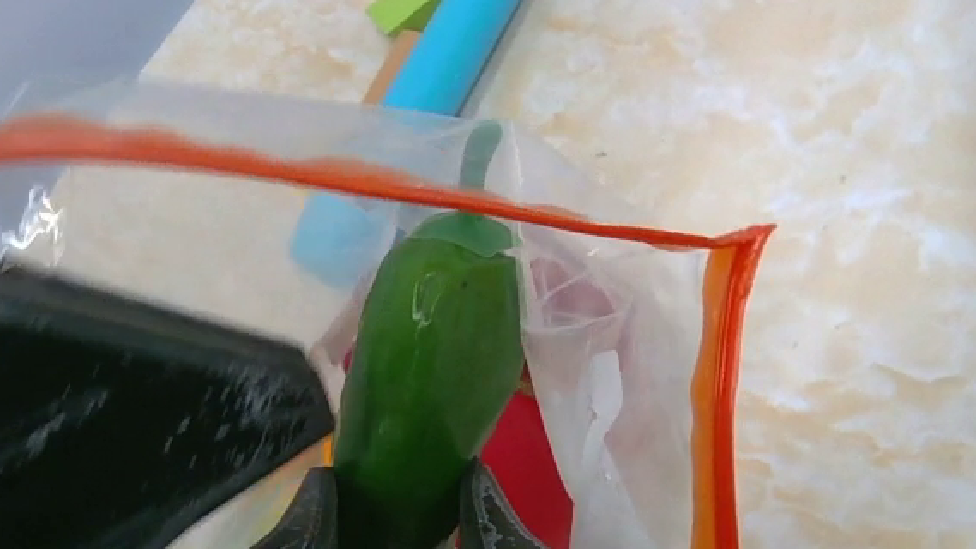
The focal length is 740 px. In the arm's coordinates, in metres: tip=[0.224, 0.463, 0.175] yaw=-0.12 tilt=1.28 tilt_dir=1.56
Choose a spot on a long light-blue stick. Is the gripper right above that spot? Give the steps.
Long light-blue stick: at (470, 21)
Where the gripper would land: (407, 481)
Error right in the image ≈ -0.015 m (as if seen from straight overhead; perspective puts the point's pixel right of the landing spot)
Error up in the image ≈ 0.253 m
Image right, in the arm's axes = (cos(yaw), sin(yaw)) = (cos(-0.12), sin(-0.12)) = (0.993, -0.120)
Image up, in the arm's axes = (-sin(yaw), cos(yaw)) = (0.120, 0.993)
Move = error right × image right + error up × image up = -0.015 × (0.993, -0.120) + 0.253 × (0.120, 0.993) = (0.015, 0.253) m
Goal = tip + move = (0.224, 0.463) + (0.015, 0.253) = (0.239, 0.716) m
Length of the move = √(0.015² + 0.253²) = 0.253 m
Lined up (within 0.02 m)? 0.253 ≥ 0.02, so no
